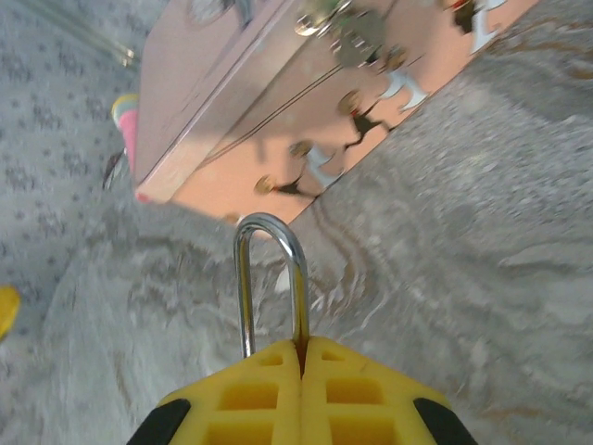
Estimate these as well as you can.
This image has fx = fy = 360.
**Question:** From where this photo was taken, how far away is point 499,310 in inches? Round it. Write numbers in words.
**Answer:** five inches

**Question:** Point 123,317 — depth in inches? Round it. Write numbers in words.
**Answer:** fourteen inches

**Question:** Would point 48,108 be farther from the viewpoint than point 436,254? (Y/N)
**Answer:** Y

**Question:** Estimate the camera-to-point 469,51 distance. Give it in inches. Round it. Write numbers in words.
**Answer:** six inches

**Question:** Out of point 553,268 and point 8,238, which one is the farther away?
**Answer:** point 8,238

